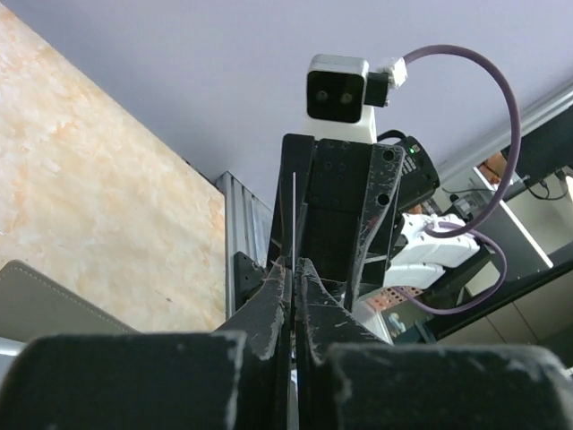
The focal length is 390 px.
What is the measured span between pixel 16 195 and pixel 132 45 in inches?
13.29

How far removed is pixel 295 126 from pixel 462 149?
0.360m

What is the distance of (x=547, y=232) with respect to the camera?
3.843m

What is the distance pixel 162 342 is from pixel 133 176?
19.06 inches

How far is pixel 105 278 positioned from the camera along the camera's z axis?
35.0cm

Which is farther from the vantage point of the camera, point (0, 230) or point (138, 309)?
point (138, 309)

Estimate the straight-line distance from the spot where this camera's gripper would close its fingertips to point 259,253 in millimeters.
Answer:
497

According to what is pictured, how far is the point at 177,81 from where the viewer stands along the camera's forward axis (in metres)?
0.611

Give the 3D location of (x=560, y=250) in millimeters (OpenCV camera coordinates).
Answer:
(2649, 342, 3648)

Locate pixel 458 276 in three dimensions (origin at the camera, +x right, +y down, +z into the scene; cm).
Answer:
(24.2, 8.6, 53.6)

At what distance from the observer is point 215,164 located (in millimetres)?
721

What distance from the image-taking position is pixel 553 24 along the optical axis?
0.640 metres

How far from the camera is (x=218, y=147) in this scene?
699mm

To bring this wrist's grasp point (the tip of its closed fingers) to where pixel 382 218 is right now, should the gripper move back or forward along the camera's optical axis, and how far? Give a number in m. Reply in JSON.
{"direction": "forward", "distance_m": 0.096}

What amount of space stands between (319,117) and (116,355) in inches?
10.43

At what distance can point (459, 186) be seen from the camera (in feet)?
2.810

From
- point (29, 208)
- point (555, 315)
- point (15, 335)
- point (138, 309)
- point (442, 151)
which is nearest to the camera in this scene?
point (15, 335)

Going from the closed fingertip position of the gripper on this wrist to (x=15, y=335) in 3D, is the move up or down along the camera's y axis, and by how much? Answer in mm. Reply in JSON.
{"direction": "down", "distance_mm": 50}

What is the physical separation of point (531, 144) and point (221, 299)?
0.784 metres

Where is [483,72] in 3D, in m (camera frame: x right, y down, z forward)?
(0.351, -0.255, 0.680)

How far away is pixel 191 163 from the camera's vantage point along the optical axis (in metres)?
0.711

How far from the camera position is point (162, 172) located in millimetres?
544

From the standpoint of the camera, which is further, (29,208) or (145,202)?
(145,202)

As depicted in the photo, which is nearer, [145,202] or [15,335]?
[15,335]

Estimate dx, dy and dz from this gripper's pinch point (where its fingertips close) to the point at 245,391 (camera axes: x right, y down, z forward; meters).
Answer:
(-0.007, -0.003, -0.113)

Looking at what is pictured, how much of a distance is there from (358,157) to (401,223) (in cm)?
13.9

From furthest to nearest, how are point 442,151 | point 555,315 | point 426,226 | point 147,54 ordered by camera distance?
1. point 555,315
2. point 442,151
3. point 147,54
4. point 426,226
